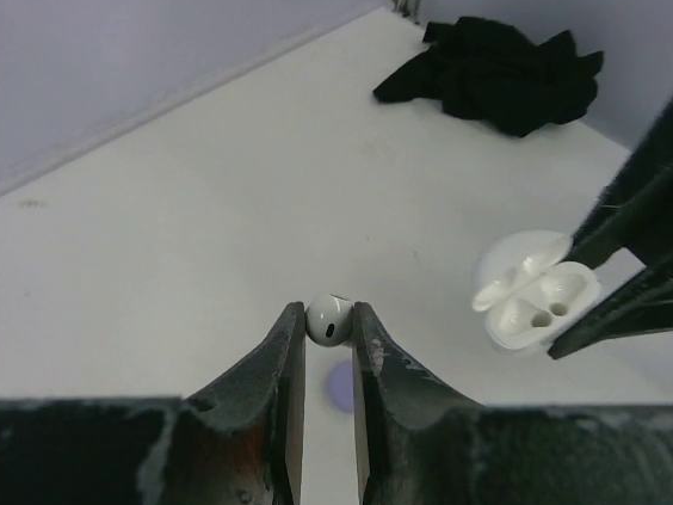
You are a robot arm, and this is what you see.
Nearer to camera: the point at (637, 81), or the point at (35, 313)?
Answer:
point at (35, 313)
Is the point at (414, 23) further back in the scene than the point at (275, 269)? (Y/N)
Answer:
Y
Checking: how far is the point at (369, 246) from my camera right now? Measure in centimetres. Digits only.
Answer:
53.8
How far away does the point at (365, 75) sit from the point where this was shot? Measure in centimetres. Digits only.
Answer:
71.1
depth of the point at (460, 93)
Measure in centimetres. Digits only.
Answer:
63.6
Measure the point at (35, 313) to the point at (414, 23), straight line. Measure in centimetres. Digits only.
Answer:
72.0
